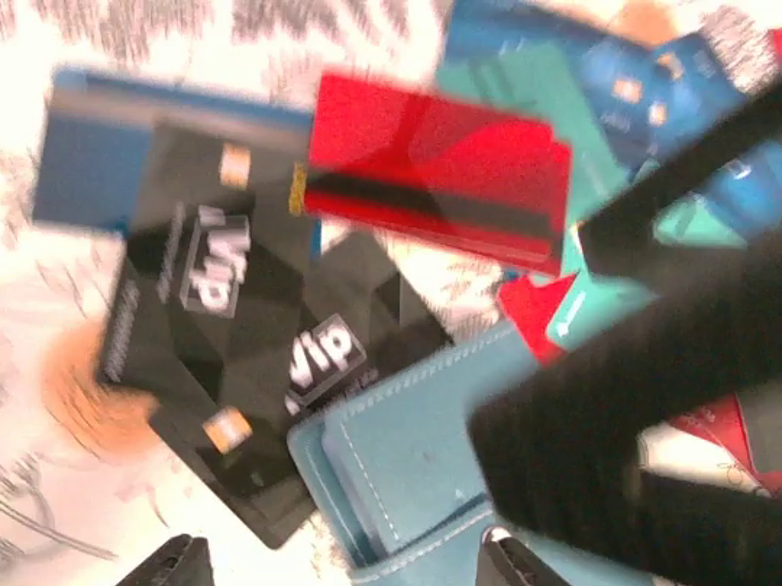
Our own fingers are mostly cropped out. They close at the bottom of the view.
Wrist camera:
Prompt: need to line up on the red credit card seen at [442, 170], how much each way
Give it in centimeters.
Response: Right by 3.3 centimetres, up by 3.5 centimetres.

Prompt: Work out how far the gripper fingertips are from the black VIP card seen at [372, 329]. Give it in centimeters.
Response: Around 11.3 centimetres.

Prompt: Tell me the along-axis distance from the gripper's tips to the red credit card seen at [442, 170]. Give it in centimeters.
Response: Around 15.1 centimetres.

